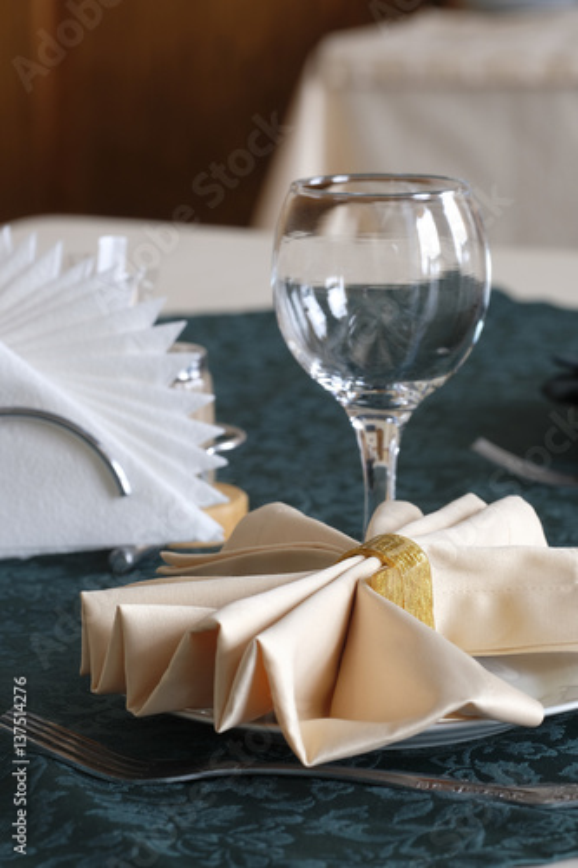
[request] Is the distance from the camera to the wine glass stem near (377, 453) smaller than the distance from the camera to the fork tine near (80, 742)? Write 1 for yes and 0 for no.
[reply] 0
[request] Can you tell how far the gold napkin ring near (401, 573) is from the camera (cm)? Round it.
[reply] 68 cm.
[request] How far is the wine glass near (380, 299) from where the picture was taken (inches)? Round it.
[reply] 29 in.
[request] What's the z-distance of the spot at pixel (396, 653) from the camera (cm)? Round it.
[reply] 65 cm.
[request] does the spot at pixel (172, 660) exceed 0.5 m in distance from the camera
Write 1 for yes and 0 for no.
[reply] 1
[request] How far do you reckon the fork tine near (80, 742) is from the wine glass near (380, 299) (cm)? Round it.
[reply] 20 cm.
